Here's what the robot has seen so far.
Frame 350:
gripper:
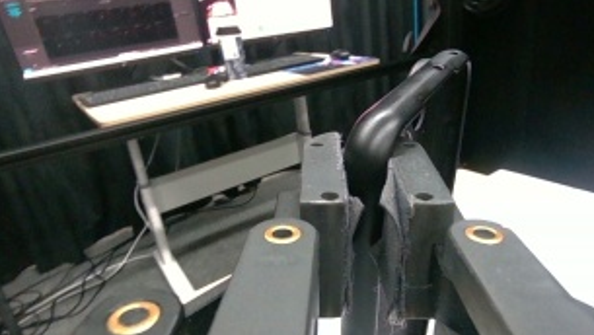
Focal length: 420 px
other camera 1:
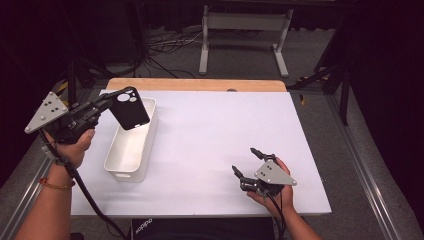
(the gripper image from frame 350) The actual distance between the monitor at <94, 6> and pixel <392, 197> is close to 1.67 metres.
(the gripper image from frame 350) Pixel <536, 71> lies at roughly 1.33 metres from the camera.
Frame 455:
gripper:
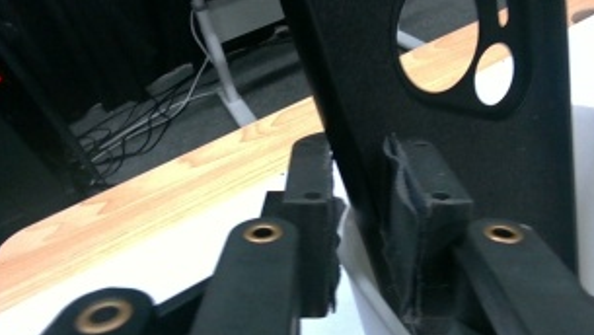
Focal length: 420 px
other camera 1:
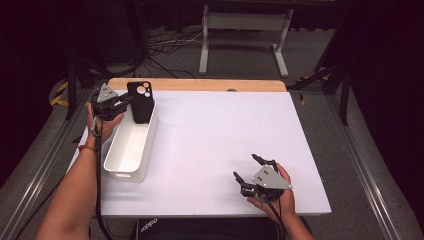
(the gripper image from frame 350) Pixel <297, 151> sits 2.09 metres from the camera.
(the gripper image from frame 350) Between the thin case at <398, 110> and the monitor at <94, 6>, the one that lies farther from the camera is the monitor.
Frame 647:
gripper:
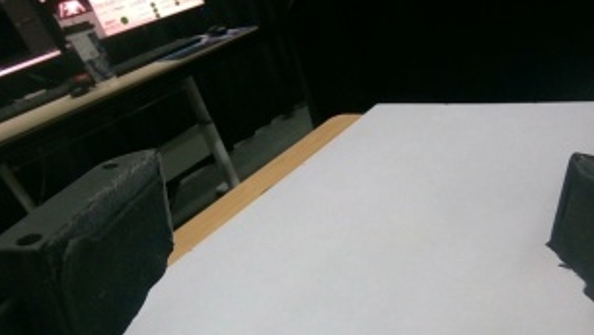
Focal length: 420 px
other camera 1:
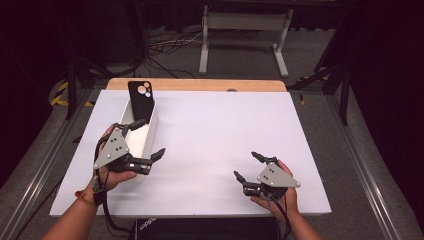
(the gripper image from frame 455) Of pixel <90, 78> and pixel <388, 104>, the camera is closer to pixel <388, 104>.
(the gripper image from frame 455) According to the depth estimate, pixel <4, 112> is 1.15 metres from the camera.
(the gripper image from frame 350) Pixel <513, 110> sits 1.45 metres from the camera.
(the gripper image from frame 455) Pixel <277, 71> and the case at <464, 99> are 1.79 metres apart.
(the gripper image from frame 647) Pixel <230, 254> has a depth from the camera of 0.46 metres.
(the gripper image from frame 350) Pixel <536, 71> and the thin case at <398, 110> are 1.47 metres apart.
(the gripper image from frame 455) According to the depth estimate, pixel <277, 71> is 1.85 metres from the camera.
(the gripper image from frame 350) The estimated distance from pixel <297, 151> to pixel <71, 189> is 1.04 metres.
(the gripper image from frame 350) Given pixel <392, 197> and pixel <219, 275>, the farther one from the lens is pixel <219, 275>.
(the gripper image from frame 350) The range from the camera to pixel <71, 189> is 1.98 metres.
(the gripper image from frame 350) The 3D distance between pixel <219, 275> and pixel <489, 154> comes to 1.17 metres.
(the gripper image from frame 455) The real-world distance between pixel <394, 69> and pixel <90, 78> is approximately 1.93 metres.
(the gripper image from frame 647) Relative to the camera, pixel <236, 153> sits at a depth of 2.55 metres.
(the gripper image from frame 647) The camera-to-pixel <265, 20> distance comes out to 2.57 metres.
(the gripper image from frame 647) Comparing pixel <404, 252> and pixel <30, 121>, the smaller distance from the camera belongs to pixel <404, 252>.
